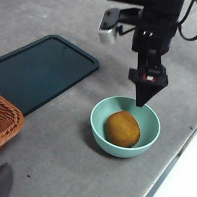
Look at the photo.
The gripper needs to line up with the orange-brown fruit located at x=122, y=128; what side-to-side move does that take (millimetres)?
10 right
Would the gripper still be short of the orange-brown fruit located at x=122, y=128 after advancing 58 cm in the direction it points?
No.
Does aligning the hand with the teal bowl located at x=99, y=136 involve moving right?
No.
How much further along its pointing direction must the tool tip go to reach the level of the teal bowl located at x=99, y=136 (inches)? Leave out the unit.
11.3
